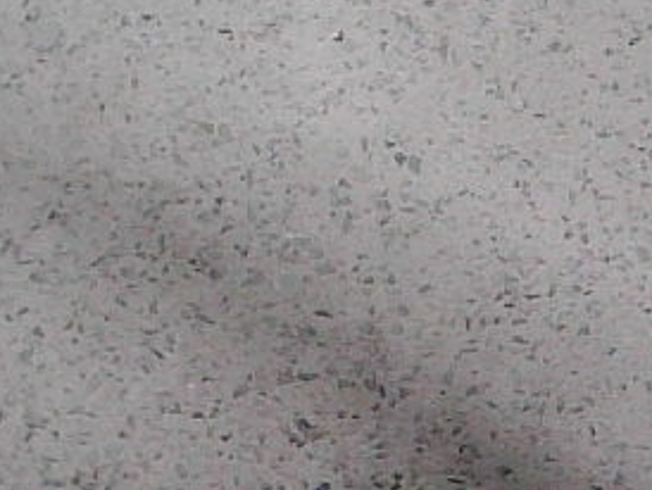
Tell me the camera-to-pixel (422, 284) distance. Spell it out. Twenty-four centimetres.
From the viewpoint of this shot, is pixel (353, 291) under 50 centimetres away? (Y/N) Y.
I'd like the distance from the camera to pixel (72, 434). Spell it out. Twenty-three centimetres.
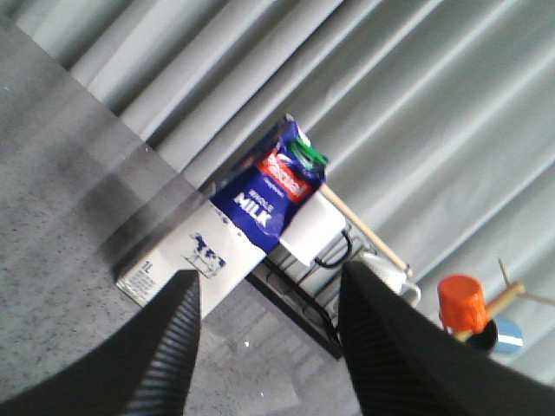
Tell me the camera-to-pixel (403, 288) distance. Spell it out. Sixty-five centimetres.
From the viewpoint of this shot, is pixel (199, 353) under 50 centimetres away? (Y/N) Y.
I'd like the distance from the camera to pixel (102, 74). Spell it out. Seventy-one centimetres.
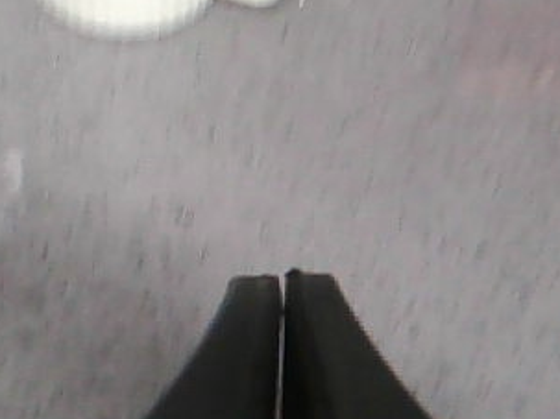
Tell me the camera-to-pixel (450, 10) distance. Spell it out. Thirty-six centimetres.
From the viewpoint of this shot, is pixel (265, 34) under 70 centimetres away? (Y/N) Y.
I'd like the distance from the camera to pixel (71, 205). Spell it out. Twenty-eight centimetres.
